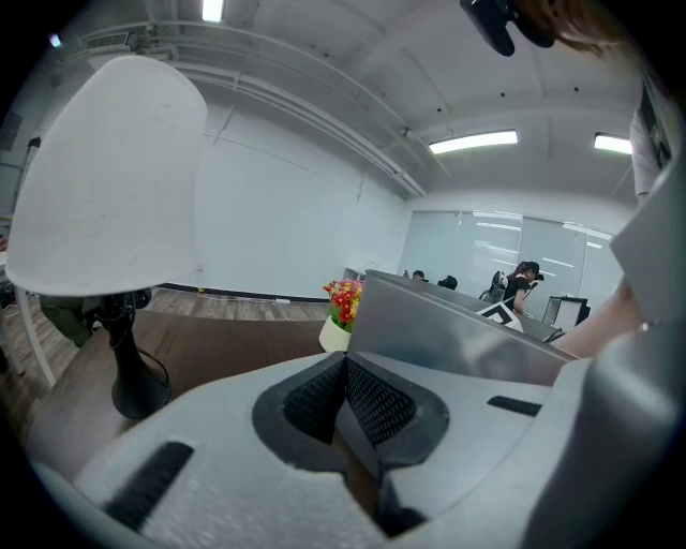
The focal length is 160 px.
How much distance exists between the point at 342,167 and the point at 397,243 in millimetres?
1962

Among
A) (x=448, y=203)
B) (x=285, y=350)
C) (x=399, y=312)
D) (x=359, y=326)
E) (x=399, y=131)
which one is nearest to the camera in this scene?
(x=399, y=312)

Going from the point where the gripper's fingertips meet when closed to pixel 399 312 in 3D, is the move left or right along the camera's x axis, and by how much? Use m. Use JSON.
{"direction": "right", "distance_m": 0.040}

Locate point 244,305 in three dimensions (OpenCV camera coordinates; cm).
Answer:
(-134.6, 41.8, 200.5)

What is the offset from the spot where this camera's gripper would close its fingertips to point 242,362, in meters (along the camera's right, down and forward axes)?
(-0.203, 0.119, 0.153)

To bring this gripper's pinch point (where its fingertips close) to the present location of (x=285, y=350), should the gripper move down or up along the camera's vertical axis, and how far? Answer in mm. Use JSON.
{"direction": "down", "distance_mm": 124}

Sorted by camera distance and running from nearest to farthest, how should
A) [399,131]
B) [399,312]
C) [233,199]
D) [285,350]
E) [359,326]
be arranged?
[399,312] → [359,326] → [285,350] → [233,199] → [399,131]

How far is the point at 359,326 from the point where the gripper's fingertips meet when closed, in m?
0.060

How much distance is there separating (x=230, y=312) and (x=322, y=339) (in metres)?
1.836

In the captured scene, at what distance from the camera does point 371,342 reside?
6.00 inches

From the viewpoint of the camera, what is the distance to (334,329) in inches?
15.12

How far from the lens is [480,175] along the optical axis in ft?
7.199

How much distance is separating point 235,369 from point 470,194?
3.746 m

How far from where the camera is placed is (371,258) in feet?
11.018

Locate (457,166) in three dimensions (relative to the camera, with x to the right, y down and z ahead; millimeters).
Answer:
(2351, -2232, 2559)

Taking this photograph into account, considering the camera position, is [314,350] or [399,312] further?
[314,350]

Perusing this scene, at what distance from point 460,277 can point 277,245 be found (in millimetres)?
3105

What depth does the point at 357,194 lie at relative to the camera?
2842 millimetres

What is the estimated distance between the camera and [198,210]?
160.8 cm

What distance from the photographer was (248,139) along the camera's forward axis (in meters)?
1.675

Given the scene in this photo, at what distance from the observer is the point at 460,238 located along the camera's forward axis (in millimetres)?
2538

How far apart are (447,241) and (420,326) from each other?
3314 millimetres

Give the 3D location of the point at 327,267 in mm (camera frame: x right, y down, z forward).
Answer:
(-282, -130, 2901)

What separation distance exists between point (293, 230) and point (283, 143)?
4.462 feet

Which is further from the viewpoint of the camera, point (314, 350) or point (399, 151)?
point (399, 151)

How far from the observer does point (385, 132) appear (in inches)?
97.66
